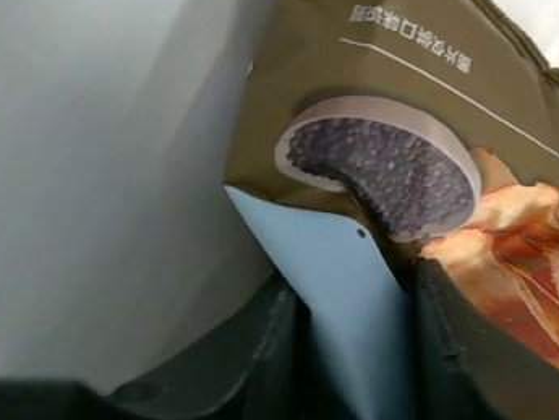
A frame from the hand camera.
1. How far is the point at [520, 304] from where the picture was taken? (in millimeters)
142 millimeters
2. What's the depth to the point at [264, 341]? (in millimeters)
94 millimeters
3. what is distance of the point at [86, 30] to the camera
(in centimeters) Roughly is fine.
14 centimeters
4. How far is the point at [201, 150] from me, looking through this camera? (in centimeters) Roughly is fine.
16 centimeters
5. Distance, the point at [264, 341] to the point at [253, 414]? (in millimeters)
23 millimeters
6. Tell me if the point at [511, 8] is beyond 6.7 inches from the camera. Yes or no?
yes
